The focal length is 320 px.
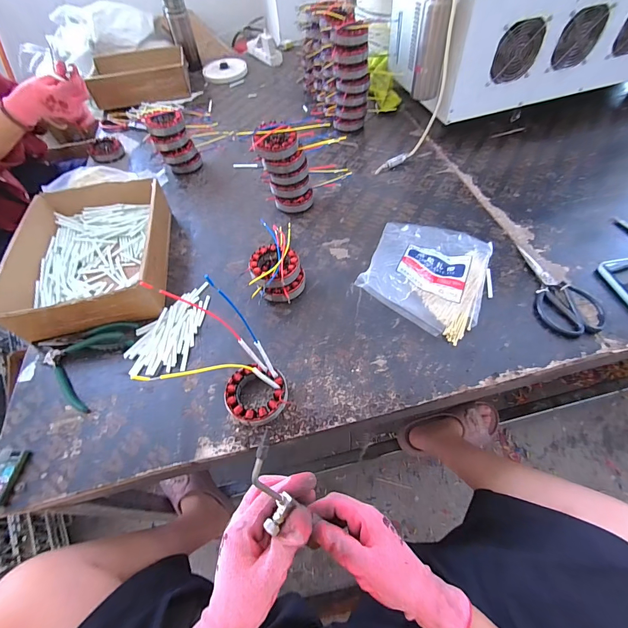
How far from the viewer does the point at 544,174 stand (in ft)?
2.447

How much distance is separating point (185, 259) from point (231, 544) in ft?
1.748

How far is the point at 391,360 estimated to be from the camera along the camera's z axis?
0.506 meters

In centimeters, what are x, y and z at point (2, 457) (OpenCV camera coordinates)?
(-42.8, 19.7, 44.6)

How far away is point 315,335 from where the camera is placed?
1.777 feet

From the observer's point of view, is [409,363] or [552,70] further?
[552,70]

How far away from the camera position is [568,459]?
890 millimetres

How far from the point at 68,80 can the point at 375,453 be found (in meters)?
1.039

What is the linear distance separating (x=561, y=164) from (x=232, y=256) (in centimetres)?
79.3

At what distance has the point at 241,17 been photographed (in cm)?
163.0

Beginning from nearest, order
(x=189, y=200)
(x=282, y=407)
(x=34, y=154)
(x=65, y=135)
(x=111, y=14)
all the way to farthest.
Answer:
(x=282, y=407)
(x=189, y=200)
(x=34, y=154)
(x=111, y=14)
(x=65, y=135)

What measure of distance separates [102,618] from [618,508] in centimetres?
64.1

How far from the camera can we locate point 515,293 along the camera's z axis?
0.559 meters

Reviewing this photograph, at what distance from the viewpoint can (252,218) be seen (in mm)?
732

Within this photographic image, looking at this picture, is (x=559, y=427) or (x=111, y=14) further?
(x=111, y=14)

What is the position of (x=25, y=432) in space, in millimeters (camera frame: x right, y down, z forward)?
(-419, 173, 472)

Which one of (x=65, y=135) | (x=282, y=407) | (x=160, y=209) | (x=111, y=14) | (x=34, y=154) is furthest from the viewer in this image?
(x=65, y=135)

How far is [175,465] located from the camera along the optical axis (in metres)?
0.439

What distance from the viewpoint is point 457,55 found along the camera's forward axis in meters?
0.704

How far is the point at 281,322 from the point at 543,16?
844 mm

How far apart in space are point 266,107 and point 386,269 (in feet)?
2.572

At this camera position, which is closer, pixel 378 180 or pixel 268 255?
pixel 268 255

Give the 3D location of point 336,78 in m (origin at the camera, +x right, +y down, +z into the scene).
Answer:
(0.056, -0.589, 0.812)
